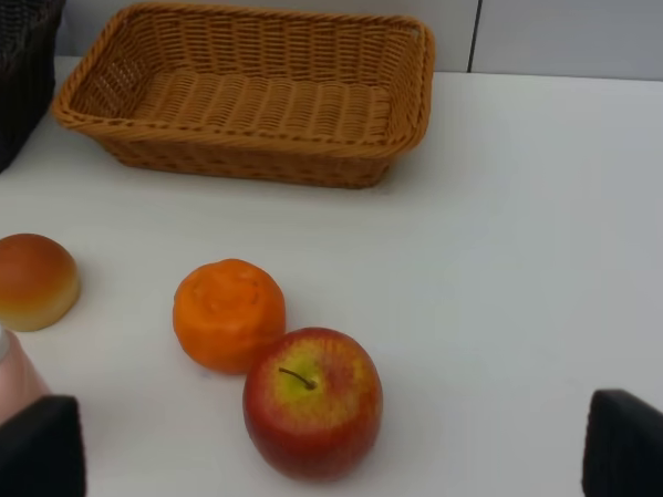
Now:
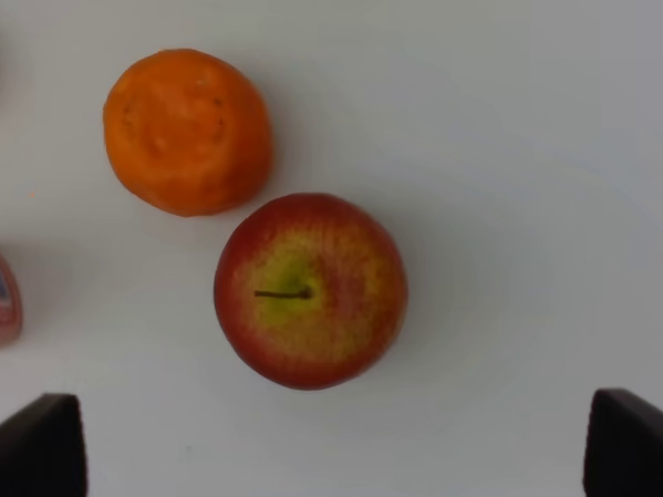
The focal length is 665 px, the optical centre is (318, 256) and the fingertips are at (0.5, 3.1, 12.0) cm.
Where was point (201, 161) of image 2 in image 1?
[240, 317]
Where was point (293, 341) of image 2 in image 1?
[302, 411]
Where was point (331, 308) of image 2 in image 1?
[329, 389]
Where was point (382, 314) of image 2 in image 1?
[365, 395]
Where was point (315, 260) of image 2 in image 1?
[319, 360]
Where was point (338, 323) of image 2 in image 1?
[334, 398]
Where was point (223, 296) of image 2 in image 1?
[251, 386]
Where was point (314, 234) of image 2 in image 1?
[319, 341]
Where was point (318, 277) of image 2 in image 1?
[320, 372]
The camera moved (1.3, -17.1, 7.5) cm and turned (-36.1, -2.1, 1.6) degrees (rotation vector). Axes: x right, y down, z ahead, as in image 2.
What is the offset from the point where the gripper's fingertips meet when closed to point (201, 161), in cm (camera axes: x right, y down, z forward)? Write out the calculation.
Match in image 1: (240, 317)
Lens distortion: small
Without the rotation = (240, 317) rotated by (36.1, 2.1, -1.6) degrees = (250, -138)
Shift in y = -138 − 161 = -299 px
Pixels from centre = -138 − 256 = -394 px
Depth = (focal length × move down − pixels from centre × move ahead) ÷ shift = (665 × (-17.1) − (-394) × 7.5) ÷ (-299) = (-11371.5 − (-2955)) ÷ (-299) = -8416.5 ÷ (-299) = 28.1 cm
Right of the camera = (x − centre x) × depth ÷ focal length = (201 − 318) × 28.1 ÷ 665 = -4.9 cm
Down from the camera = (y − centre y) × depth ÷ focal length = (161 − 256) × 28.1 ÷ 665 = -4.0 cm
Offset = (right, down, depth) − fingertips = (-4.9, -4.0, 28.1) − (0.5, 3.1, 12.0) = (-5.4, -7.1, 16.1) cm
Would the fingertips close on that exact spot? no
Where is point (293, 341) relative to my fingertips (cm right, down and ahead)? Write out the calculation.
Match in image 1: (302, 411)
Lens distortion: small
Without the rotation = (302, 411) rotated by (36.1, 2.1, -1.6) degrees = (325, -26)
Shift in y = -26 − 341 = -367 px
Pixels from centre = -26 − 256 = -282 px
Depth = (focal length × move down − pixels from centre × move ahead) ÷ shift = (665 × (-17.1) − (-282) × 7.5) ÷ (-367) = (-11371.5 − (-2115)) ÷ (-367) = -9256.5 ÷ (-367) = 25.2 cm
Right of the camera = (x − centre x) × depth ÷ focal length = (293 − 318) × 25.2 ÷ 665 = -0.9 cm
Down from the camera = (y − centre y) × depth ÷ focal length = (341 − 256) × 25.2 ÷ 665 = 3.2 cm
Offset = (right, down, depth) − fingertips = (-0.9, 3.2, 25.2) − (0.5, 3.1, 12.0) = (-1.4, 0.1, 13.2) cm
Would the fingertips close on that exact spot? no
